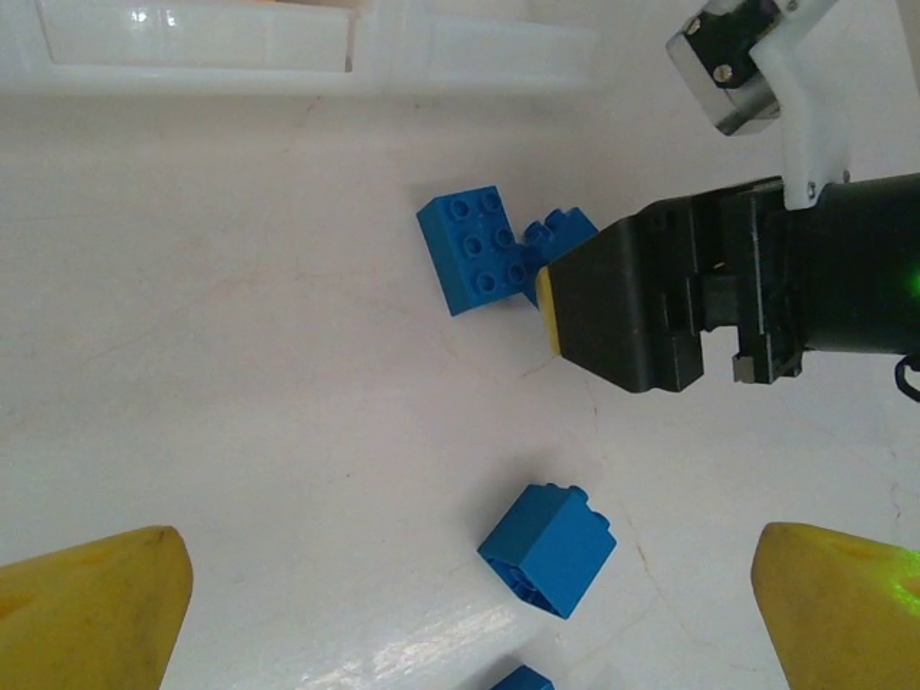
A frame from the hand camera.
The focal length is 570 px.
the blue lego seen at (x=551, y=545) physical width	4.3 centimetres
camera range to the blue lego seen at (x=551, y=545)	21.6 centimetres
